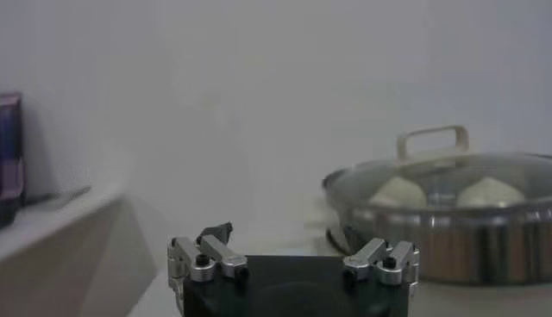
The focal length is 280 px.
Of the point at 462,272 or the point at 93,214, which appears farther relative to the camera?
the point at 93,214

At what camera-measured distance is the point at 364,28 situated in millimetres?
651

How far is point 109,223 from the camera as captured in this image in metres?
0.69

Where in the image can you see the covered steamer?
(449,237)

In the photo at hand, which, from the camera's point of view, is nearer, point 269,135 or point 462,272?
point 462,272

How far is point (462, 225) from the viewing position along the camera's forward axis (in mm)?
251

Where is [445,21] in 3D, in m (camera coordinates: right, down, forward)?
(0.384, -0.314, 0.641)

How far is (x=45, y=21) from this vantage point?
64.1 cm

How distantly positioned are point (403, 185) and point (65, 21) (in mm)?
794

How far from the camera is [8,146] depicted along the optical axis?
62.0 centimetres

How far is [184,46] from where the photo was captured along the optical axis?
2.138 ft

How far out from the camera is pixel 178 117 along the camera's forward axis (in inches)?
26.23

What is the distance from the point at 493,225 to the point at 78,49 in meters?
0.82

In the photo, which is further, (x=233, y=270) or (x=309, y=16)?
(x=309, y=16)

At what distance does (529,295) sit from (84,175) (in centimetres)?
81.0

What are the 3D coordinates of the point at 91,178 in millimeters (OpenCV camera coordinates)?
(-445, 46, 675)

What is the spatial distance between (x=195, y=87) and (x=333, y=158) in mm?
366

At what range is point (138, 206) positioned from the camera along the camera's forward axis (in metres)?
0.68
